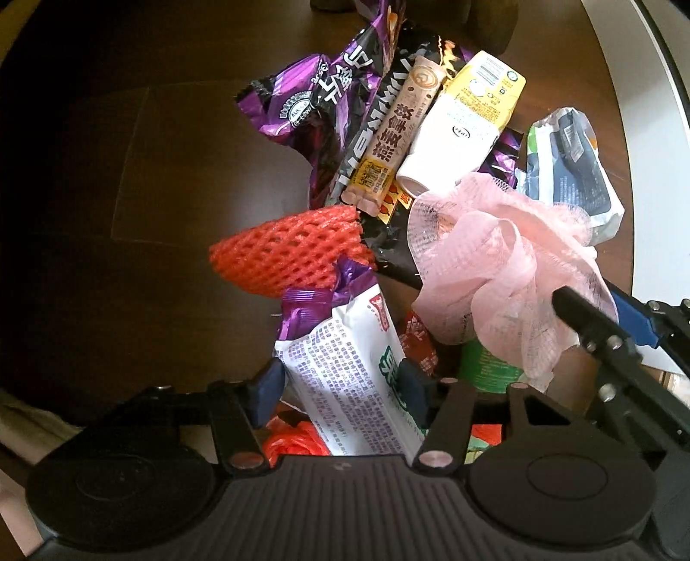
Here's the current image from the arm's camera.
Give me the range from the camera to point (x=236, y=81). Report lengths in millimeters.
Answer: 221 mm.
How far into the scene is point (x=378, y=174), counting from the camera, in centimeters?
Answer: 22.0 cm.
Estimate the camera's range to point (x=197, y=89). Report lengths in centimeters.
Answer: 21.9 cm.
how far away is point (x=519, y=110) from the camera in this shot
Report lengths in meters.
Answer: 0.238 m.
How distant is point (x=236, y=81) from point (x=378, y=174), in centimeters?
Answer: 14.7 cm.
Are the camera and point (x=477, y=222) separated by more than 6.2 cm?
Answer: Yes.
